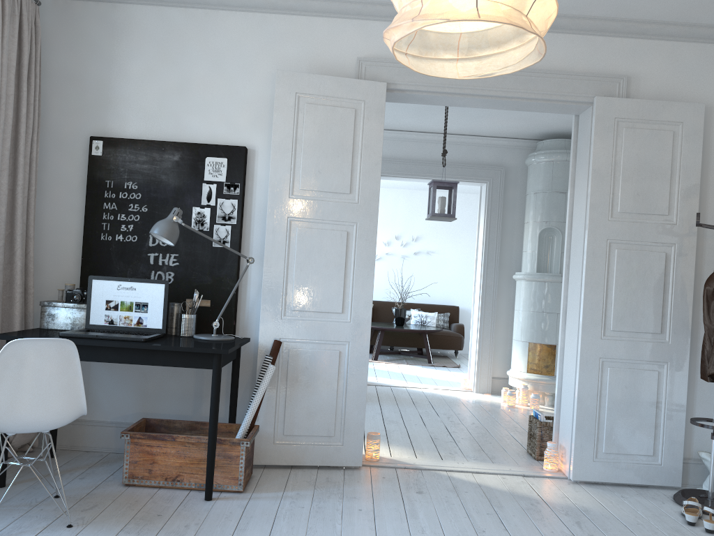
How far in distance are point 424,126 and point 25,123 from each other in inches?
159

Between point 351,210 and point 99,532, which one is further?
point 351,210

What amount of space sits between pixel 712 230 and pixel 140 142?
356cm

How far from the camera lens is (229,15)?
381cm

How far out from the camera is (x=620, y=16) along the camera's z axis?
12.1 feet

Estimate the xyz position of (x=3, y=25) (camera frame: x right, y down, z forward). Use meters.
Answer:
(-1.89, -1.36, 3.32)

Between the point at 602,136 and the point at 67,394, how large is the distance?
323 centimetres

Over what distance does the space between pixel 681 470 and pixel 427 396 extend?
290 cm

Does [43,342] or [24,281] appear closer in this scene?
[43,342]

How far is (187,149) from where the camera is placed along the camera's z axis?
12.3ft

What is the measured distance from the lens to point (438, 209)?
5.18 m

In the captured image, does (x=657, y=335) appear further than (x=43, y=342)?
Yes

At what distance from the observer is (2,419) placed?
250 cm

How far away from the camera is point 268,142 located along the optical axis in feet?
12.5

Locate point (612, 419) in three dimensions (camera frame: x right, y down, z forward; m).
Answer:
(1.54, 0.84, 3.74)

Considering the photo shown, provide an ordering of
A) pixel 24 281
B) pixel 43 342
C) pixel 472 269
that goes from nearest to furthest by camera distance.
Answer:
1. pixel 43 342
2. pixel 24 281
3. pixel 472 269

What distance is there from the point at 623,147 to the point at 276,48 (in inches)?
86.6

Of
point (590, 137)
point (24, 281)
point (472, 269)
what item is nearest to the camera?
point (24, 281)

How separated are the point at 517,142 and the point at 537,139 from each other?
22 cm

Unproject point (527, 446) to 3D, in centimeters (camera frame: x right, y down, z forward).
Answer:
(122, 119, 441)

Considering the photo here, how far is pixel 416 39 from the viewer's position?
1344 mm

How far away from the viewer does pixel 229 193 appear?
375 centimetres

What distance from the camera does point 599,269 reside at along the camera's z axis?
12.3 ft
